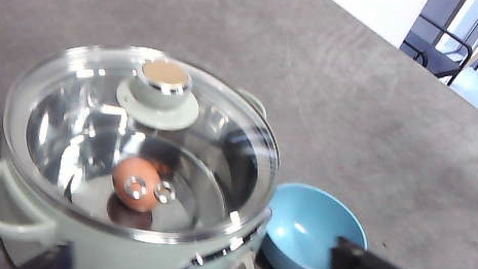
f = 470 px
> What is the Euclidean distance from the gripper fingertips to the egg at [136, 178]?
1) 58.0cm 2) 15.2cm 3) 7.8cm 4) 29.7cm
4)
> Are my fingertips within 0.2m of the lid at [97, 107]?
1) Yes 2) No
2)
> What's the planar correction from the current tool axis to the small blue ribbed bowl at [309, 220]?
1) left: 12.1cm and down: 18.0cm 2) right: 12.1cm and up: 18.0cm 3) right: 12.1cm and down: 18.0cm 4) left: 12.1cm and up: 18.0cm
3)
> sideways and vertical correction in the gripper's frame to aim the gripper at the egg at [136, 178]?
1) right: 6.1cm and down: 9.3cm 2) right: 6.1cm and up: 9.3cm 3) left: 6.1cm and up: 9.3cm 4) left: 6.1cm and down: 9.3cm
4)
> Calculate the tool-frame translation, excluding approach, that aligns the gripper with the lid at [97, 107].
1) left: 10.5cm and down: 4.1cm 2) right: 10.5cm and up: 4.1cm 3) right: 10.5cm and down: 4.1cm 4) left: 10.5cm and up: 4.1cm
1)
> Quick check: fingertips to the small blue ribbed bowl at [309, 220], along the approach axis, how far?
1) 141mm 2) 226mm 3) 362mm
3)
